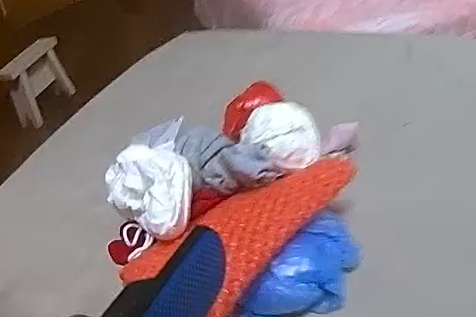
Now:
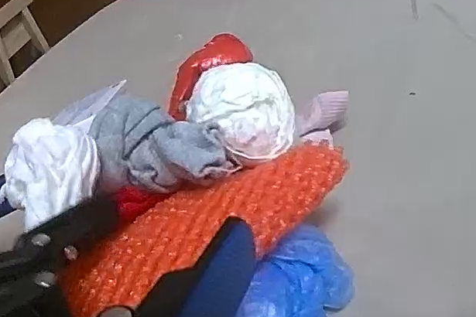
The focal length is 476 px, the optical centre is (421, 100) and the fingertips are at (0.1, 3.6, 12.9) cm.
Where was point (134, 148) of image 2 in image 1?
[207, 162]
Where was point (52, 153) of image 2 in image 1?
[160, 167]
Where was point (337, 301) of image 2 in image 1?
[350, 263]
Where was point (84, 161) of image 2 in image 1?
[185, 170]
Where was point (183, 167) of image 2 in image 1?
[244, 173]
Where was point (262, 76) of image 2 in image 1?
[298, 111]
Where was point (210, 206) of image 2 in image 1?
[262, 201]
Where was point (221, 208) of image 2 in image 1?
[270, 201]
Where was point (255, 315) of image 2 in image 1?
[294, 265]
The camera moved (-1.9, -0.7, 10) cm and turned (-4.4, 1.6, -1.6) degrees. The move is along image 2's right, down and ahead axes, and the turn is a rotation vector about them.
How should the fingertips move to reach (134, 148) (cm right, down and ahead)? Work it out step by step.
In image 1: (207, 162)
Lens distortion: too large to triangulate
Depth ~ 18.6 cm
Right of the camera ~ -13.0 cm
Down from the camera ~ 2.2 cm
From the fingertips = (right, down, depth) - fingertips = (-13.0, 2.2, 18.6) - (0.1, 3.6, 12.9) = (-13.1, -1.4, 5.7) cm
If I closed now, would that point be between the fingertips? no
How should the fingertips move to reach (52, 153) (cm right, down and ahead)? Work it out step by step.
In image 1: (160, 167)
Lens distortion: too large to triangulate
Depth ~ 14.4 cm
Right of the camera ~ -14.5 cm
Down from the camera ~ 2.1 cm
From the fingertips = (right, down, depth) - fingertips = (-14.5, 2.1, 14.4) - (0.1, 3.6, 12.9) = (-14.6, -1.5, 1.5) cm
If I closed now, would that point be between the fingertips? no
